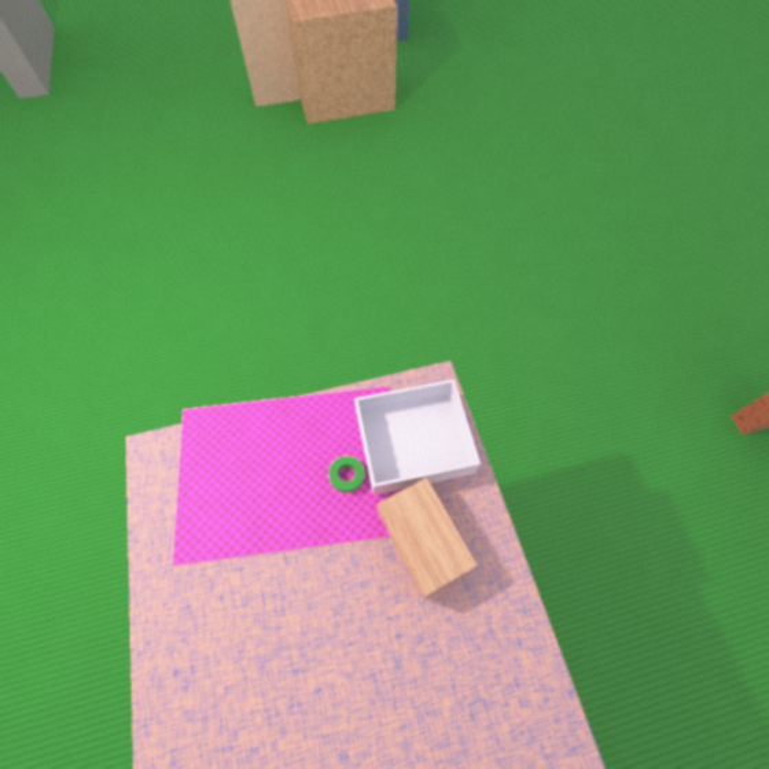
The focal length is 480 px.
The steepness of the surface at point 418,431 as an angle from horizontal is 0°.
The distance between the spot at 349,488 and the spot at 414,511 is 13cm.
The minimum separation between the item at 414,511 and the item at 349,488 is 5cm.
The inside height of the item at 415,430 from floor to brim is 5cm.
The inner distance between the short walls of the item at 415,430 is 18cm.
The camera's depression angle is 63°.
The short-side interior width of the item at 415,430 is 16cm.
